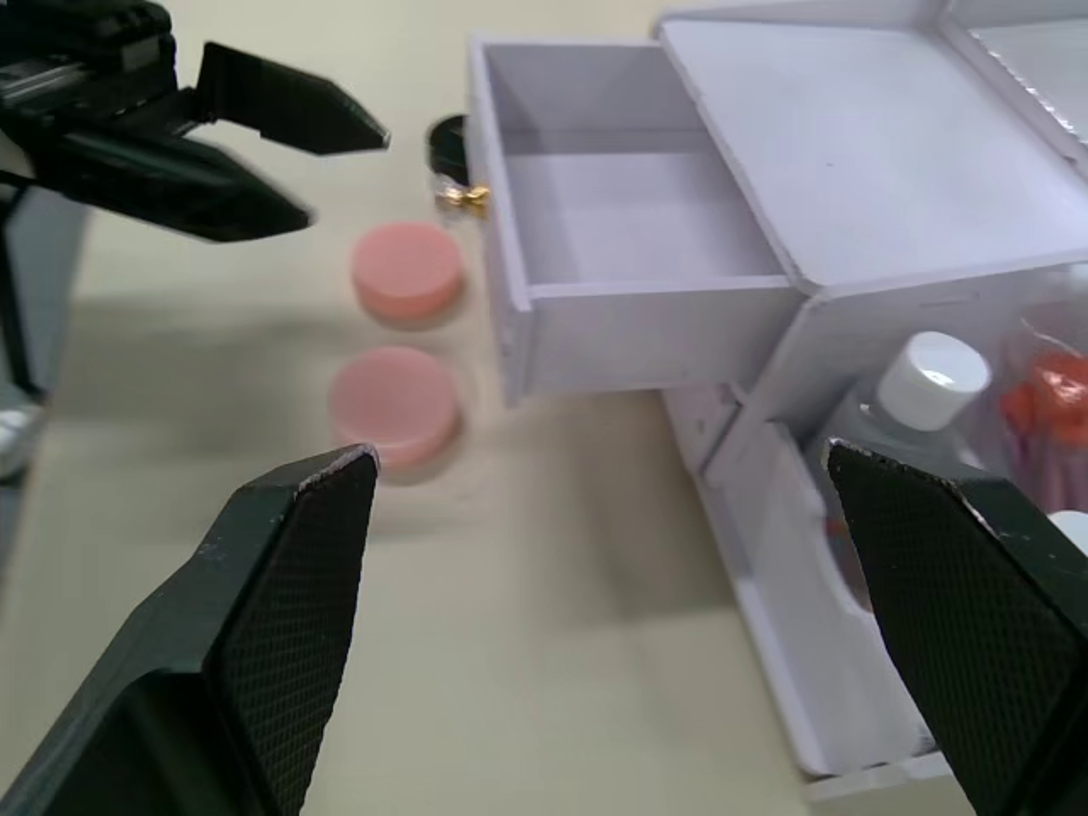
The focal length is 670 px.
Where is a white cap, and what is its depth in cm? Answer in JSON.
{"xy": [939, 373], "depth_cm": 18.6}
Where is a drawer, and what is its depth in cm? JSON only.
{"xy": [640, 296], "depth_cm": 18.6}
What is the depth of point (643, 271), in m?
0.247
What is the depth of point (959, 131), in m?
0.241
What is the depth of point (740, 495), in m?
0.253
